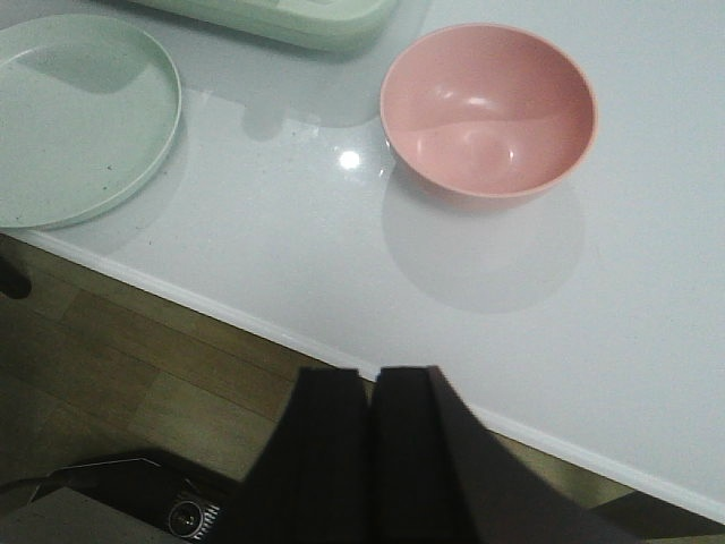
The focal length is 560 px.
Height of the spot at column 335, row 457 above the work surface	24.9cm
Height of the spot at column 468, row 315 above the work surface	0.0cm
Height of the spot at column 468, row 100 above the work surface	2.4cm
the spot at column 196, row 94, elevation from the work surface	0.0cm
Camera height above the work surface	33.6cm
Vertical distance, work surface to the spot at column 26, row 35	1.6cm
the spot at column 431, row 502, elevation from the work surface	25.4cm
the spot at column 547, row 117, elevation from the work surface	2.4cm
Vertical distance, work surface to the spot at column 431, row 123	2.5cm
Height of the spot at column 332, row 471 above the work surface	25.2cm
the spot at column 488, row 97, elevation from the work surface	2.4cm
